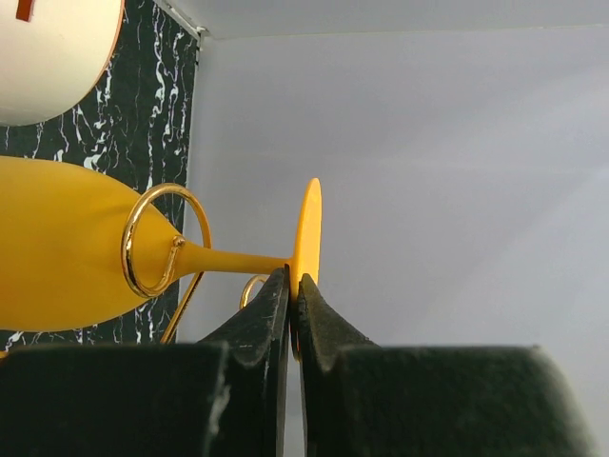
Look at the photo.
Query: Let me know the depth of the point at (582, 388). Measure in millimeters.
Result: 577
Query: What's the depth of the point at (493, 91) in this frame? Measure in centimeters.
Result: 62.9
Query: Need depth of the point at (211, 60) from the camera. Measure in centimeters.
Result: 78.7
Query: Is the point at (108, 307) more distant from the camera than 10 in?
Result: No.
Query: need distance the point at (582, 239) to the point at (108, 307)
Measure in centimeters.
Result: 67.7
